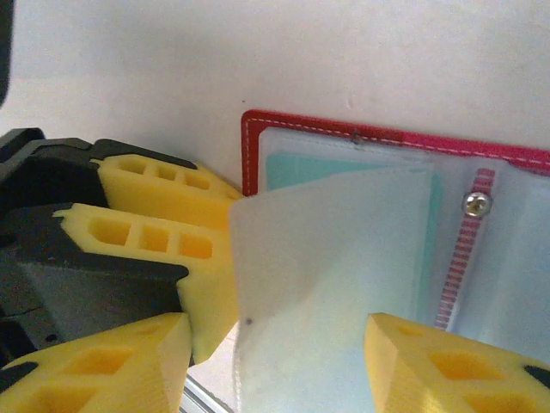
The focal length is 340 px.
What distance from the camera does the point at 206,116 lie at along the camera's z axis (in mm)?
137

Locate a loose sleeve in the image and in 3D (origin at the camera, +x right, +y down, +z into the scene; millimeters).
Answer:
(331,258), at (17, 15, 99)

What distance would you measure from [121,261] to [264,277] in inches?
1.44

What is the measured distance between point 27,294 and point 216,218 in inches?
2.43

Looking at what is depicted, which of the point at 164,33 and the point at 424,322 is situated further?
the point at 164,33

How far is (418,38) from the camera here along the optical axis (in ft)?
0.28

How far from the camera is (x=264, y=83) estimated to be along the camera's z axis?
11.7 centimetres

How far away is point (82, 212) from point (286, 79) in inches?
2.94

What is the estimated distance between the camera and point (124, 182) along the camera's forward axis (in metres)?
0.12

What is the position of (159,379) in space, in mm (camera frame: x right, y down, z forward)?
(-24, 37, 72)

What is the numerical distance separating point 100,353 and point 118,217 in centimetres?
3.8

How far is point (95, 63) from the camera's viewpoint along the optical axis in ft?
0.55

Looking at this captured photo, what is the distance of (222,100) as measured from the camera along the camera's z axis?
130 mm

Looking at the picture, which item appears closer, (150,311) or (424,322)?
(150,311)

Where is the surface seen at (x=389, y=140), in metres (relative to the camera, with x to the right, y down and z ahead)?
(0.034, -0.019, 0.099)

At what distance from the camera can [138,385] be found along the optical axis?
6.2cm

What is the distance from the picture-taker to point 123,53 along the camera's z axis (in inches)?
6.04

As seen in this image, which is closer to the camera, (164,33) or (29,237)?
(29,237)
